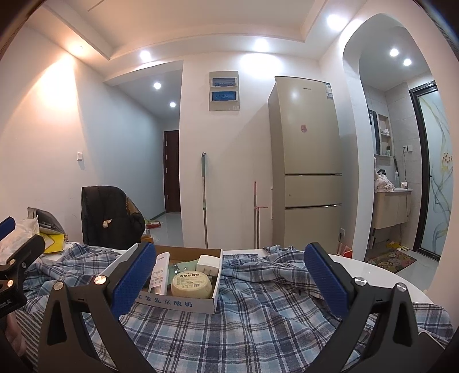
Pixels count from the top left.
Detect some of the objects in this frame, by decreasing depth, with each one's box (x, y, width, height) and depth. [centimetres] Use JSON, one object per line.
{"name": "brown wooden door", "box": [163, 130, 18, 82], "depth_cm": 430.2}
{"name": "black jacket", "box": [81, 186, 64, 64], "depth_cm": 127.2}
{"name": "beige refrigerator", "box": [268, 76, 74, 178], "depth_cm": 125.7}
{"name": "cardboard box", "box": [136, 245, 87, 69], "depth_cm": 41.9}
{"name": "white power adapter", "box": [196, 255, 24, 21], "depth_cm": 33.2}

